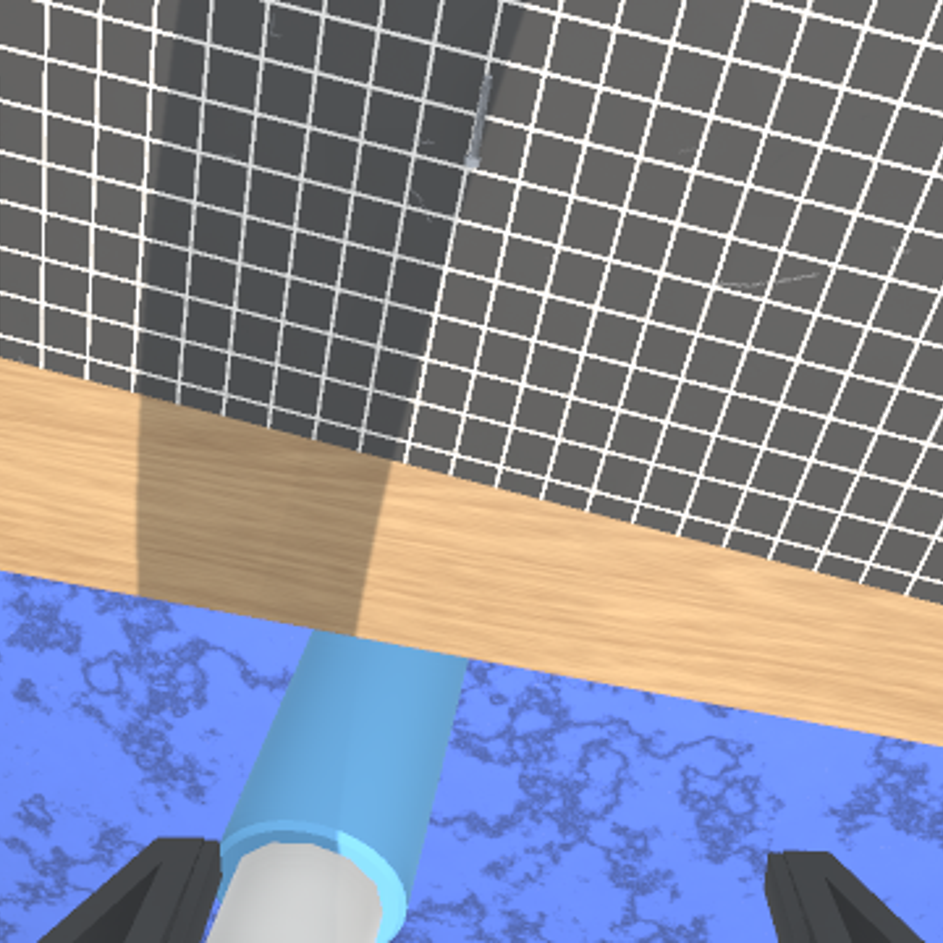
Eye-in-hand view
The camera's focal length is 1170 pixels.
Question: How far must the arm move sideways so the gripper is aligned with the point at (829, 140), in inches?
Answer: 4 in to the right

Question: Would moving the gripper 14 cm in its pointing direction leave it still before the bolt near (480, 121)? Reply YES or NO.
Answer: YES

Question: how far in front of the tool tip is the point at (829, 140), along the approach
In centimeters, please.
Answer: around 28 cm

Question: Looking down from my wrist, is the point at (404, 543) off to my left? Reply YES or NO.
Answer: YES

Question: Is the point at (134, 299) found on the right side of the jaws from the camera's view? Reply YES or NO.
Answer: NO

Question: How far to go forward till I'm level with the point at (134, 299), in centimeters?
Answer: around 32 cm

